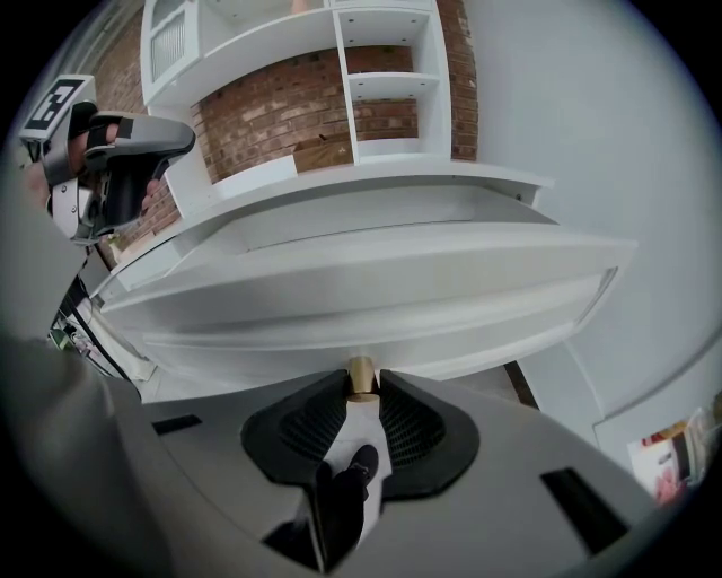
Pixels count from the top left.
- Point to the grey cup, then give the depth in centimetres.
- not in this picture
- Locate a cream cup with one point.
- no cream cup in view
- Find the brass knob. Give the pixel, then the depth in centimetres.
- <362, 374>, 10 centimeters
